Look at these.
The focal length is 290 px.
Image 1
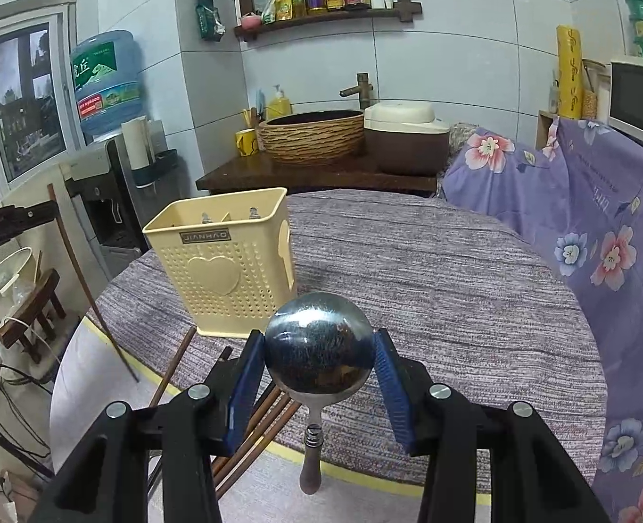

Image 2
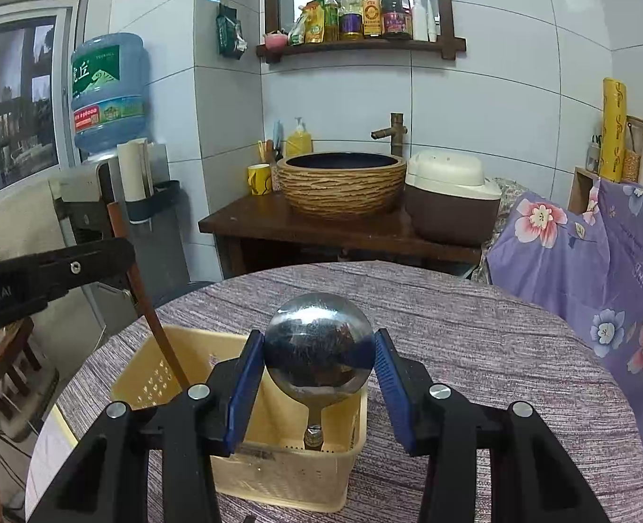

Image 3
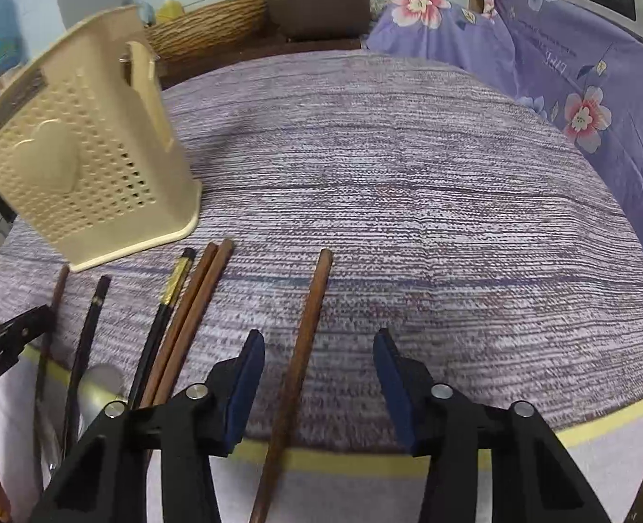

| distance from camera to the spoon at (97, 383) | 124 millimetres |
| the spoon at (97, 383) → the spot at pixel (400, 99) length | 365 millimetres |
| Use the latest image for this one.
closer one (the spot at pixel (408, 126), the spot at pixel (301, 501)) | the spot at pixel (301, 501) |
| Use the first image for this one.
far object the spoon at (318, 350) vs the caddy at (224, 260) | the caddy |
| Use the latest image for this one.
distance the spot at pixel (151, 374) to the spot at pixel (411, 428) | 128 millimetres |
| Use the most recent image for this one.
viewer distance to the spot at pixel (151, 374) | 125 millimetres |
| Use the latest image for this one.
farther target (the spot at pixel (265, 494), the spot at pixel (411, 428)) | the spot at pixel (265, 494) |
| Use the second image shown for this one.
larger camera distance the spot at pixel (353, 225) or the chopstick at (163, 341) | the spot at pixel (353, 225) |
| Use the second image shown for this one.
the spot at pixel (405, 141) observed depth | 969 millimetres |
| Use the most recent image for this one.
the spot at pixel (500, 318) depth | 129 millimetres |
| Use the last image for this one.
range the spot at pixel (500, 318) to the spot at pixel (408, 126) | 187 millimetres |
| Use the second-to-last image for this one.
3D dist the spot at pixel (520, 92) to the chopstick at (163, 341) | 1190 millimetres |
